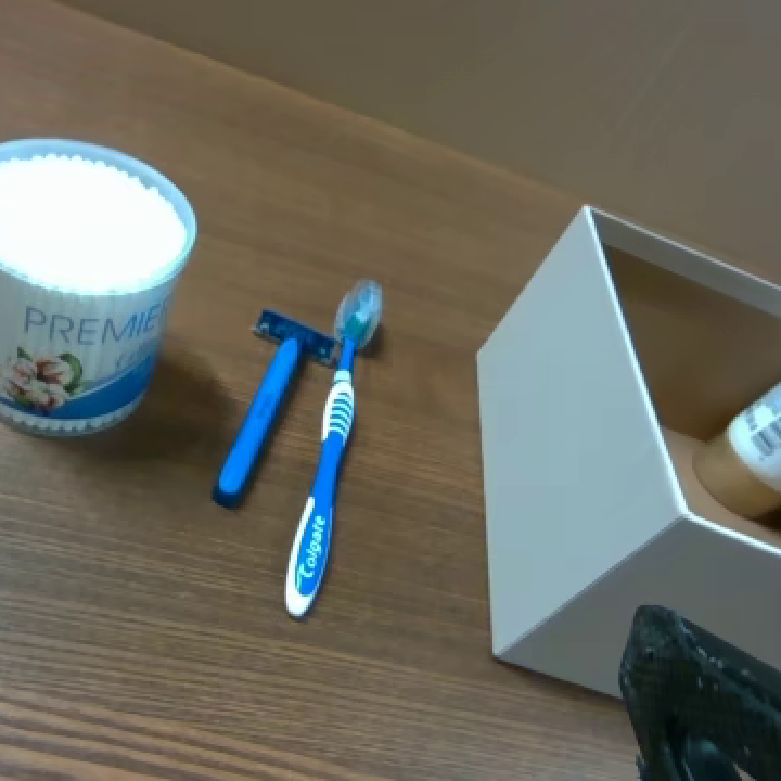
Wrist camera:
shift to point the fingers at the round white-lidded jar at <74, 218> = 7.3 cm left, 2.0 cm up
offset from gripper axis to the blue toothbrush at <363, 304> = 3.8 cm right, 4.7 cm down
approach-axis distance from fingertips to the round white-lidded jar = 17.1 cm
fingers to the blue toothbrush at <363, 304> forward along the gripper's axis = 27.4 cm
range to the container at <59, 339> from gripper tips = 16.7 cm
